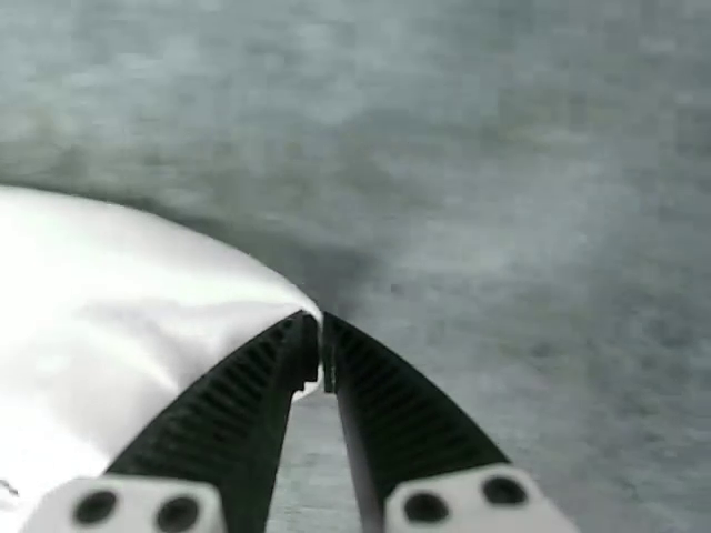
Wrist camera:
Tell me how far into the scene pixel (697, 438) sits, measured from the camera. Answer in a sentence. In camera coordinates, pixel (697, 438) has a depth of 0.181 metres.
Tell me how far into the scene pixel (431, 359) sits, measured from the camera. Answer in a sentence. In camera coordinates, pixel (431, 359) has a depth of 0.169 metres.
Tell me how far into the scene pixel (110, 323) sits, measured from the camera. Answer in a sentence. In camera coordinates, pixel (110, 323) has a depth of 0.149 metres.
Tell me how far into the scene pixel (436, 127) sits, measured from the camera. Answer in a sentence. In camera coordinates, pixel (436, 127) has a depth of 0.124 metres.
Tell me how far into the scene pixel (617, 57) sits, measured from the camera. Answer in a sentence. In camera coordinates, pixel (617, 57) has a depth of 0.115 metres.
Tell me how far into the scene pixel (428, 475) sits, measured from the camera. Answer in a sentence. In camera coordinates, pixel (428, 475) has a depth of 0.083 metres.
